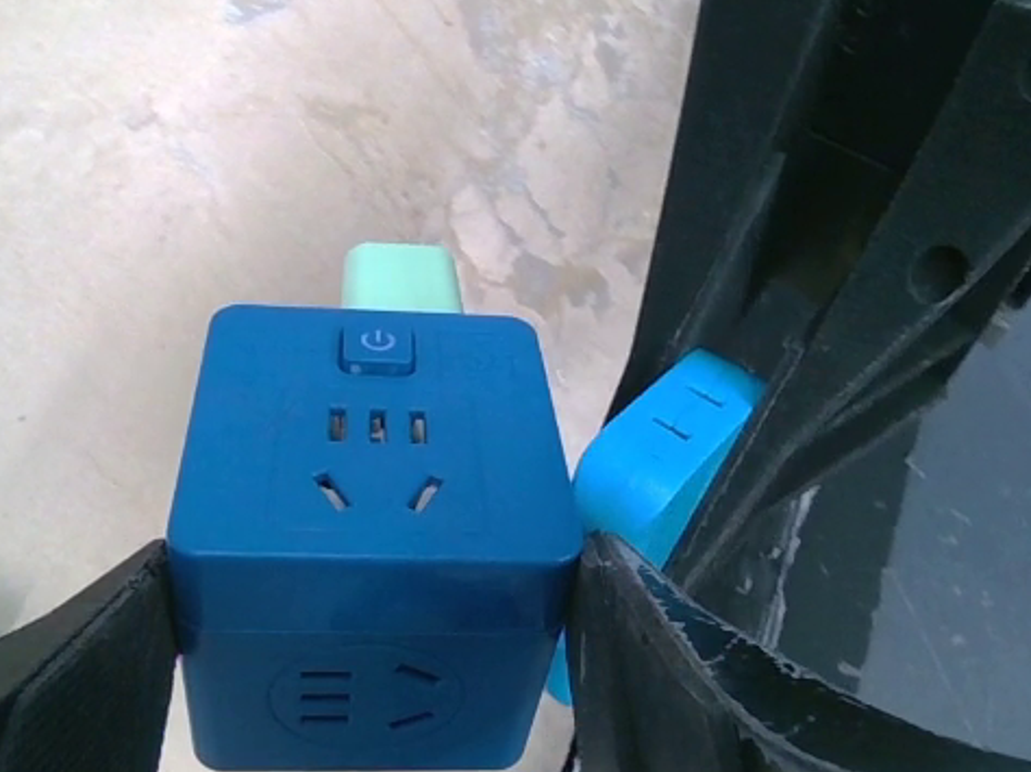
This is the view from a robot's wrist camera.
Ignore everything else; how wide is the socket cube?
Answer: 0.06 m
